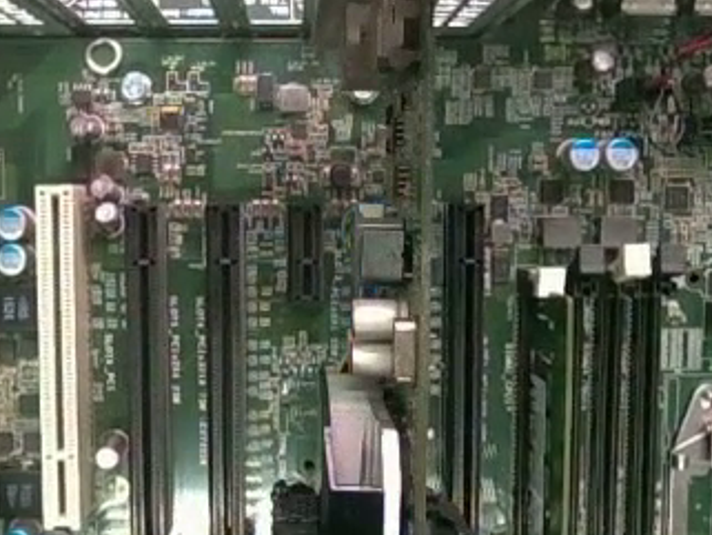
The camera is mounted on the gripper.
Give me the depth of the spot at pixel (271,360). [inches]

That's 9.0 in.

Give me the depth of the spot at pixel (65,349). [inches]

That's 8.4 in.

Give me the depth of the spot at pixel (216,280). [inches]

That's 8.9 in.

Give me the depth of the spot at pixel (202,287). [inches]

That's 8.9 in.

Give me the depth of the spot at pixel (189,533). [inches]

That's 9.1 in.

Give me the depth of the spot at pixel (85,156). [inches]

That's 8.7 in.

